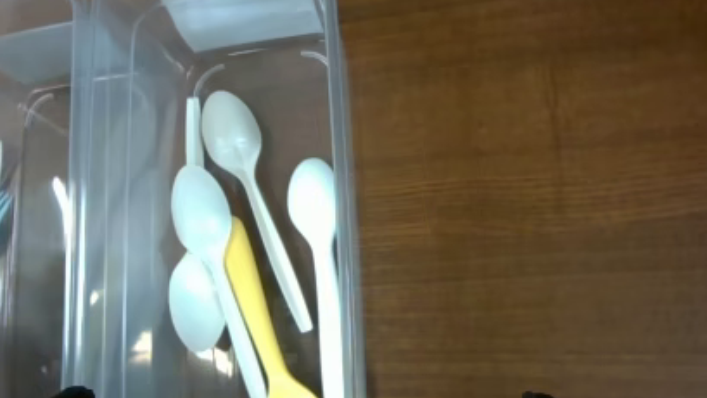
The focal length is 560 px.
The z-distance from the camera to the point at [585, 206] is 33 cm.
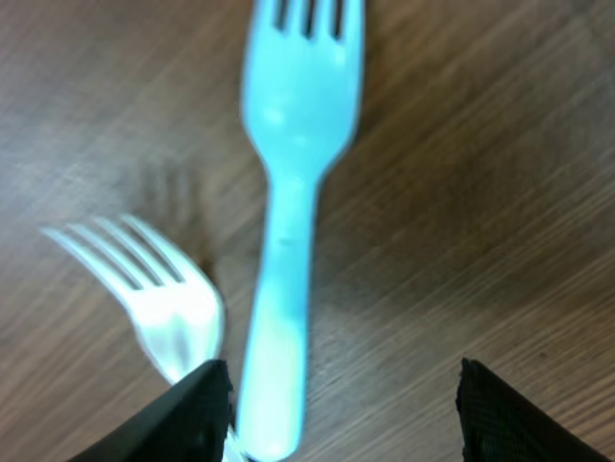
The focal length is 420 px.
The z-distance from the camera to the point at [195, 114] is 11 cm.
